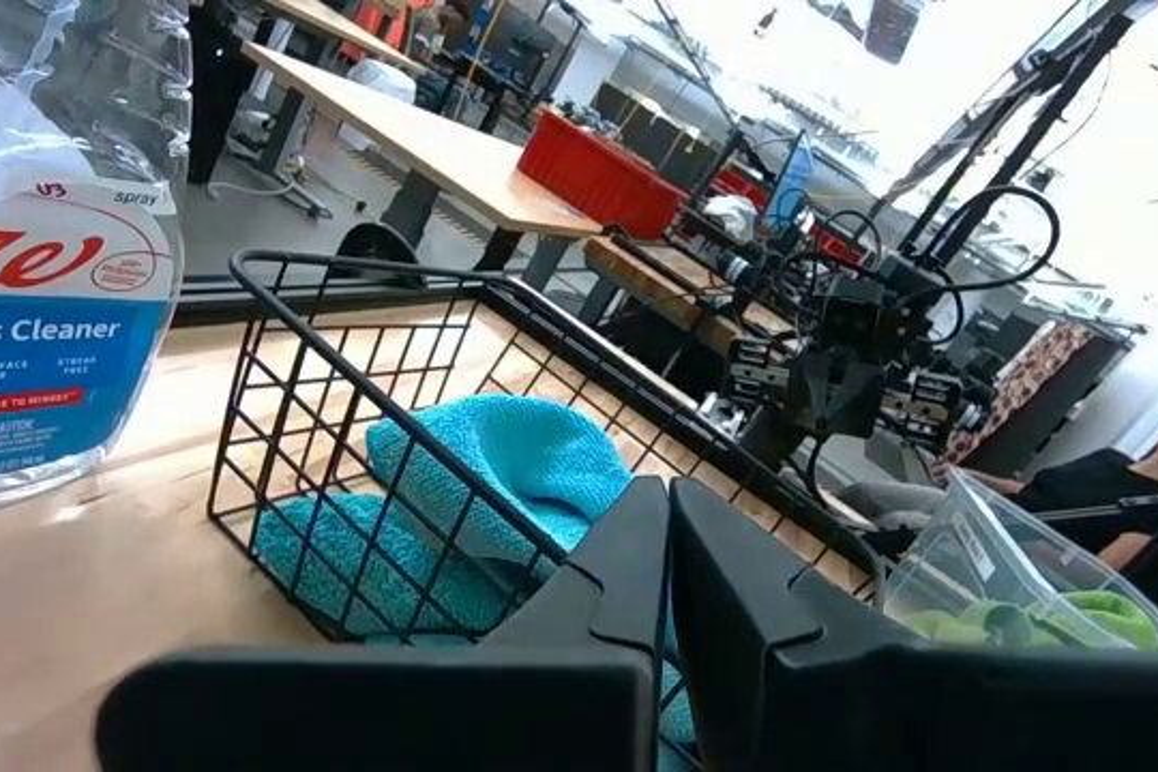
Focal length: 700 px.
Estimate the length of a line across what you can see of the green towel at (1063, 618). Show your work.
Real span ≈ 17.5 cm
Opposite edges: (906, 616), (1152, 620)
Span in the image = √((1152 - 906)² + (620 - 616)²) = 246 px
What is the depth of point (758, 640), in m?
0.063
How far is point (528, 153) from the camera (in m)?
2.252
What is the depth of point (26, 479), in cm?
26.3
